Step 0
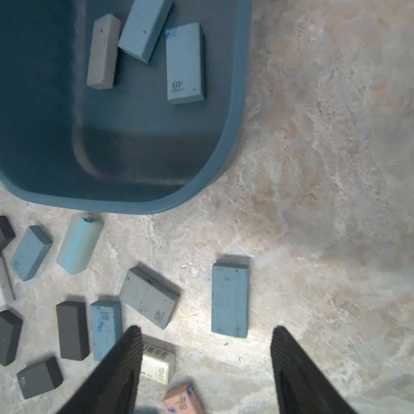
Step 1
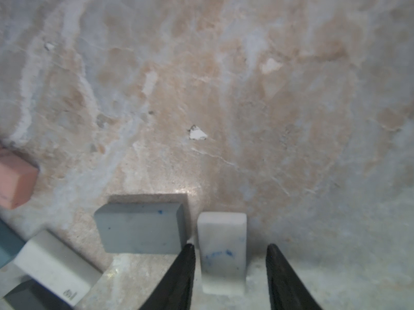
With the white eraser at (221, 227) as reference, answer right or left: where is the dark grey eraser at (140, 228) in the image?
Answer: left
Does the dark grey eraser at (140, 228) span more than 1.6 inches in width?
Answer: no
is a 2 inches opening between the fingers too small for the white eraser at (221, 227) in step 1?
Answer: no
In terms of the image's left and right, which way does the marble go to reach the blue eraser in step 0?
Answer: left
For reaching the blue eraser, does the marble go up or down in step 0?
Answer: down
